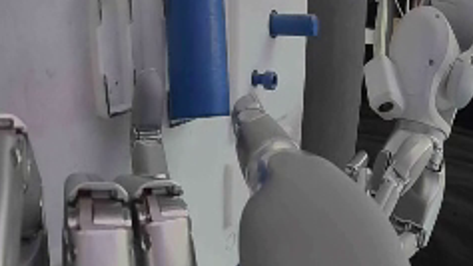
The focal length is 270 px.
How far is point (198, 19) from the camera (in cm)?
12.5
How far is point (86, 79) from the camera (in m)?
0.131
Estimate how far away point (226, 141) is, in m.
0.220
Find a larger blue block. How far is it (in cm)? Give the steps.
Position in the image: (198, 47)
Opposite edges: (167, 50), (225, 48)
Apparent size = √((225 - 167)² + (50 - 48)²) = 58 px
True size ≈ 2.9 cm
Distance from the camera = focal length × true size / apparent size = 270 × 2.9 / 58 = 13.5 cm
